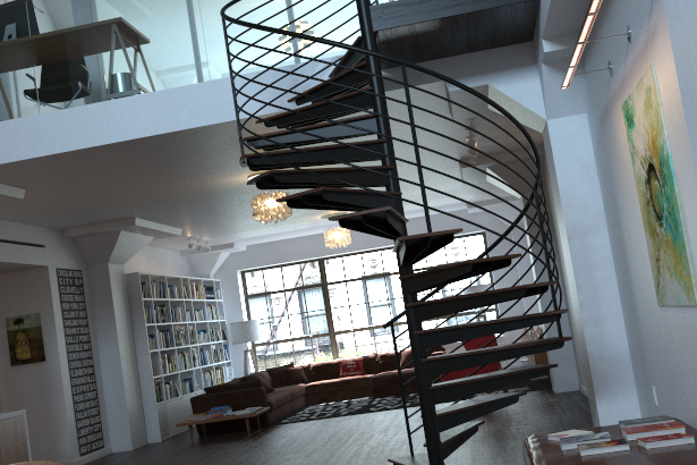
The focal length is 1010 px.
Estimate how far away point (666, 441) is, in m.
4.685
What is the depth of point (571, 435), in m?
5.349
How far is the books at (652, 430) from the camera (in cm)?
502.9
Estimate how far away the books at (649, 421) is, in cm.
533.9
